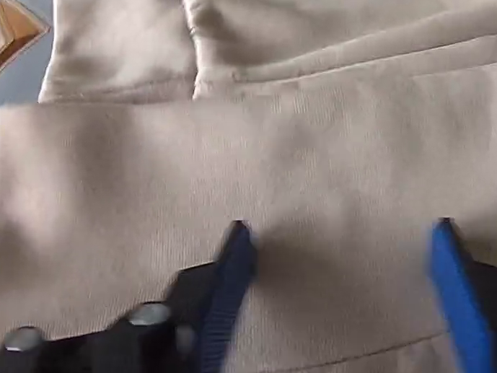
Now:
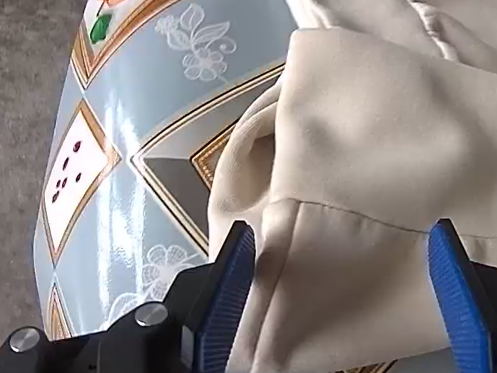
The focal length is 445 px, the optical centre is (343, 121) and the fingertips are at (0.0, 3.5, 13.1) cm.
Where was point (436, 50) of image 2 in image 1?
[188, 58]
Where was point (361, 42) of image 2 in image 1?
[51, 116]
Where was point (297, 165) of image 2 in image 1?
out of view
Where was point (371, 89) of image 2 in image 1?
[59, 175]
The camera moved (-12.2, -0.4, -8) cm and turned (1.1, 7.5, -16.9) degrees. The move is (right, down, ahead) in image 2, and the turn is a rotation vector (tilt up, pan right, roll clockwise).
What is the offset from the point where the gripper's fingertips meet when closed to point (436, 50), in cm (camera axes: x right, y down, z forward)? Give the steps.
Same point in image 1: (188, 58)
Lens distortion: small
With the camera's turn undone = (188, 58) rotated by (-1.1, -7.5, 16.9) degrees = (146, 10)
Shift in x = 146 - 436 = -290 px
Pixels from centre = 146 - 343 = -197 px
Depth = (focal length * move right - pixels from centre * move ahead) / shift = (445 * (-12.2) - (-197) * (-8)) / (-290) = (-5429 - 1576) / (-290) = -7005 / (-290) = 24.2 cm
Right of the camera = (x - centre x) * depth / focal length = (436 - 343) * 24.2 / 445 = 5.1 cm
Down from the camera = (y - centre y) * depth / focal length = (50 - 121) * 24.2 / 445 = -3.9 cm
Offset = (right, down, depth) - fingertips = (5.1, -3.9, 24.2) - (0.0, 3.5, 13.1) = (5.1, -7.4, 11.1) cm
Between the fingers? no
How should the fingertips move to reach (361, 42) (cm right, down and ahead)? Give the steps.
Same point in image 1: (51, 116)
Lens distortion: too large to triangulate
Depth: about 20.0 cm
Right of the camera = (x - centre x) * depth / focal length = (361 - 343) * 20.0 / 445 = 0.8 cm
Down from the camera = (y - centre y) * depth / focal length = (42 - 121) * 20.0 / 445 = -3.6 cm
Offset = (right, down, depth) - fingertips = (0.8, -3.6, 20.0) - (0.0, 3.5, 13.1) = (0.8, -7.1, 6.9) cm
Between the fingers? no
